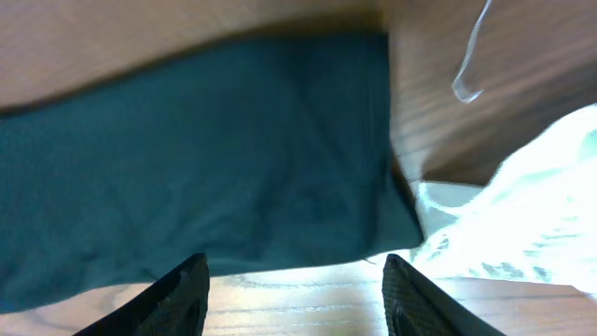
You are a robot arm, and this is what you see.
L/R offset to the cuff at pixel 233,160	0.036 m left
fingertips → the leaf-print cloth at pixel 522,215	0.115 m
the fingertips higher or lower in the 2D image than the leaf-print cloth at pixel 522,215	lower
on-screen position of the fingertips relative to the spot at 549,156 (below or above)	below
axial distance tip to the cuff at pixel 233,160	0.088 m
